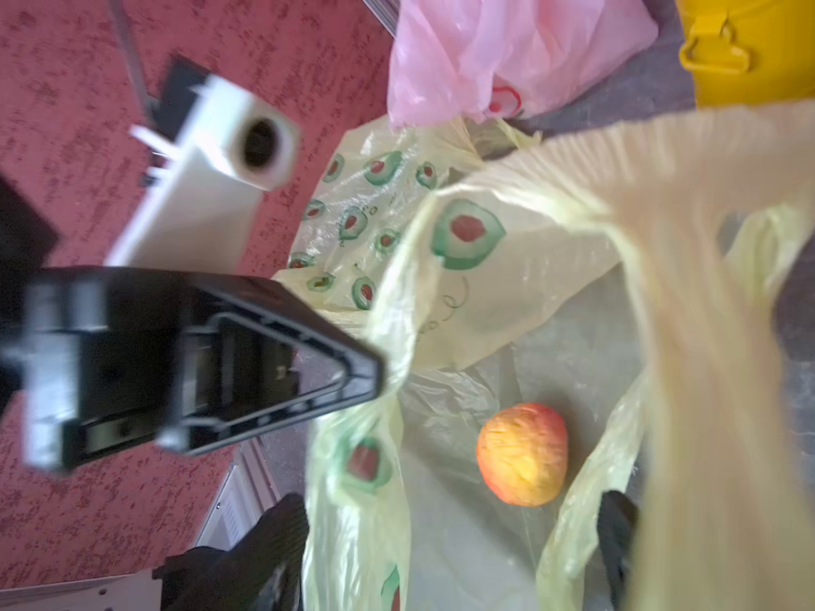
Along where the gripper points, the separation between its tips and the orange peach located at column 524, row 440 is 13.0 centimetres.
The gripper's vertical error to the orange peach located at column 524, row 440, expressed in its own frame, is 10.3 centimetres down.
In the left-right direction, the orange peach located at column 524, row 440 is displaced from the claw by 5.5 centimetres to the right.
